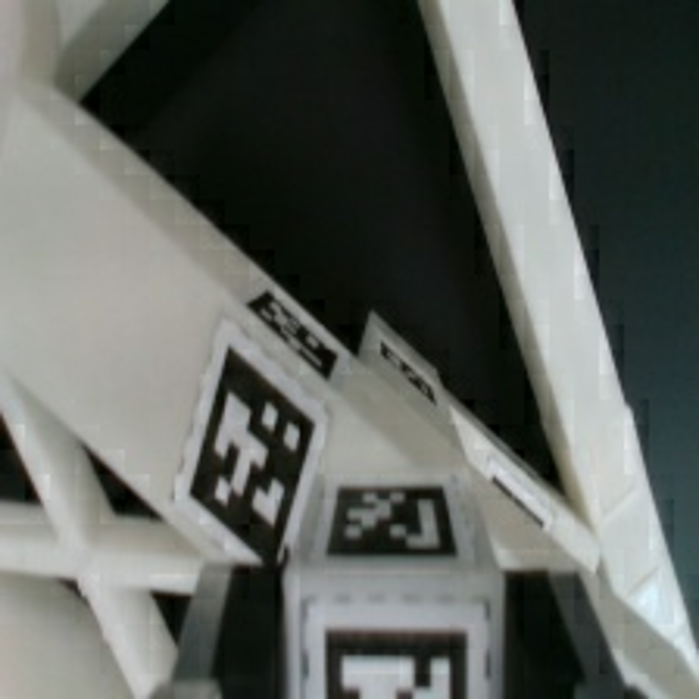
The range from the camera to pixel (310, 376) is 11.2 centimetres.
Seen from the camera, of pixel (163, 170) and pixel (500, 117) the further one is pixel (163, 170).
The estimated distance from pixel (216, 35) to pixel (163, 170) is 3.6 centimetres.
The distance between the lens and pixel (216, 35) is 18.7 centimetres.
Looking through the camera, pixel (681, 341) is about 19.8 centimetres away.
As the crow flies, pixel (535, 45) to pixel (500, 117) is 4.0 centimetres.
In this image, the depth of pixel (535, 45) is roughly 18.7 centimetres.
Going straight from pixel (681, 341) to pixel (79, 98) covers 24.1 centimetres.
